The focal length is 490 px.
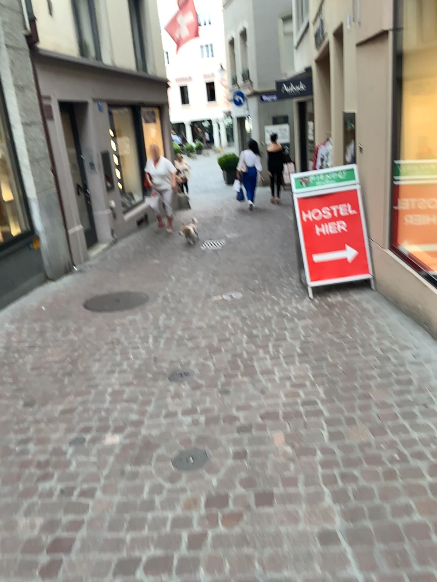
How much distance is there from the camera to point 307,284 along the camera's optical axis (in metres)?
4.74

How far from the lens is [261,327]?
13.1 feet

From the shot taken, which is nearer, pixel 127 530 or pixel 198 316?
pixel 127 530

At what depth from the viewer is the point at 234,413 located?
9.07ft

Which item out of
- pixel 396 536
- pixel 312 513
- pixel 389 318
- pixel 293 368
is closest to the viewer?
pixel 396 536

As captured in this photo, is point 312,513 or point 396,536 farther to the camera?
point 312,513

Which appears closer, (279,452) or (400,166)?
(279,452)

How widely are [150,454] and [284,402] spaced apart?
82cm

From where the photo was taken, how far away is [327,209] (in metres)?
4.68

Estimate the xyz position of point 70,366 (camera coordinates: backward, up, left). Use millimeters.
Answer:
(-3627, -607, 1094)

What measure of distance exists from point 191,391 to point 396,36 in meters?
3.14

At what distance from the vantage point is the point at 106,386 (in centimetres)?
326

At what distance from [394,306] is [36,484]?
9.92ft

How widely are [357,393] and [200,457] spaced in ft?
3.25

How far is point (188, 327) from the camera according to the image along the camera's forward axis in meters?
4.19

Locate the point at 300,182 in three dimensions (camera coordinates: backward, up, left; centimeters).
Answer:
(-475, 100, -81)

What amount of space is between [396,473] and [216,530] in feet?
2.71

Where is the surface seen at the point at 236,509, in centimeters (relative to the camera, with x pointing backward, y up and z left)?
(-205, -95, -8)

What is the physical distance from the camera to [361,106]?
4.21 metres

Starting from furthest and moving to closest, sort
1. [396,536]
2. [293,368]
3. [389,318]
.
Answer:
[389,318], [293,368], [396,536]

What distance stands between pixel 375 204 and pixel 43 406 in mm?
3196

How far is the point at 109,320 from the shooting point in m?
4.55

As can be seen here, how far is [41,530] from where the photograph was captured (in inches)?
80.5
